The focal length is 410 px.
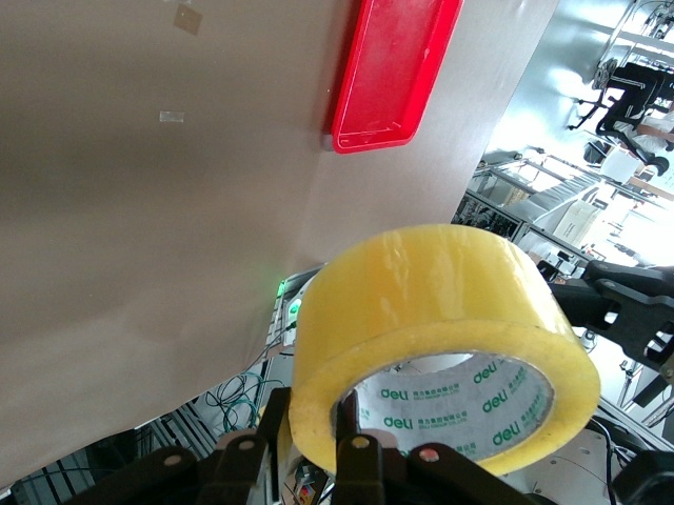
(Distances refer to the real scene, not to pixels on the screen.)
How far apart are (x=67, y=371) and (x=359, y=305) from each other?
66.1 cm

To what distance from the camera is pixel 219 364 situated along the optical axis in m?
0.909

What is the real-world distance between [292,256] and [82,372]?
427mm

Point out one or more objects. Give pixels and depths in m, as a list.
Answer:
- tape [442,305]: 0.117 m

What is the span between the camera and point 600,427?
588 millimetres

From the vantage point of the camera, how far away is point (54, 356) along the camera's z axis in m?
0.581

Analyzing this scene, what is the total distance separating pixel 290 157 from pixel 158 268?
28.1 cm

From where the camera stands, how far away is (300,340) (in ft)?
0.484

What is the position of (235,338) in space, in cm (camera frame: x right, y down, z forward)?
(-23.0, 17.8, 89.5)

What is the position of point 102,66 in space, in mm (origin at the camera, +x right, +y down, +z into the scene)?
(-249, -199, 423)

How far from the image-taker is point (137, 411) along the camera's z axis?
2.585 ft

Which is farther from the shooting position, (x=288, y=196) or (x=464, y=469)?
(x=288, y=196)

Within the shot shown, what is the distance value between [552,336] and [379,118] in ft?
2.519

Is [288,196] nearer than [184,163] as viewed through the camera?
No

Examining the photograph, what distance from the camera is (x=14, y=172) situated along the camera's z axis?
419mm

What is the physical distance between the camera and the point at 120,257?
0.569 metres

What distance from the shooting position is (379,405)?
18.8cm

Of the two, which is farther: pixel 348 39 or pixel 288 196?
pixel 288 196
